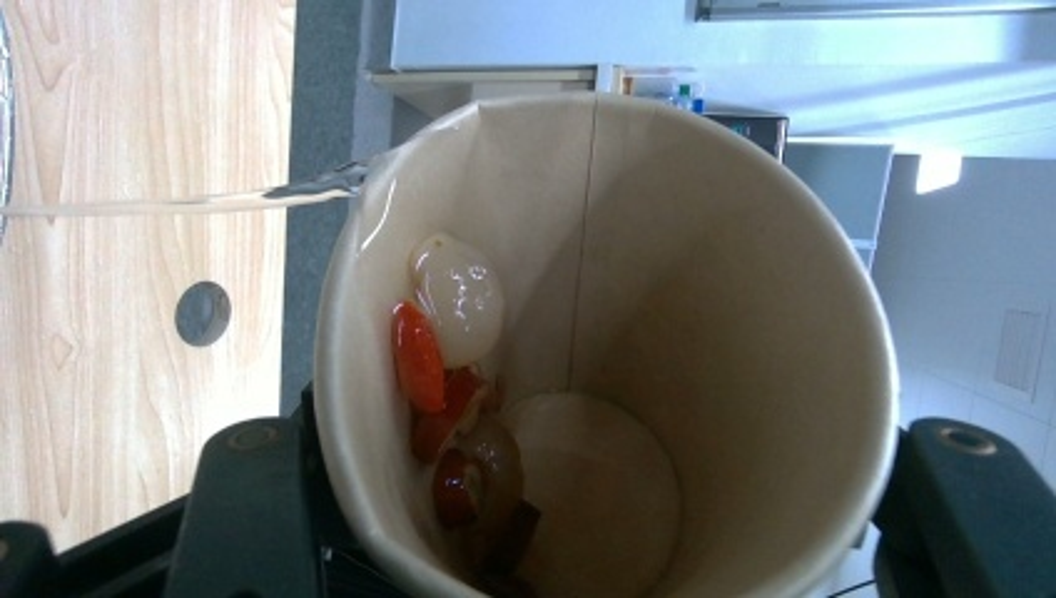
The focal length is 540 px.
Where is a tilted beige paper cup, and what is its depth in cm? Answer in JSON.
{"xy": [598, 337], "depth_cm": 16.0}
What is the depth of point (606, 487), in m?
0.148
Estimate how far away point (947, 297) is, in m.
2.199
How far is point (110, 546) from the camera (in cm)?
6.4
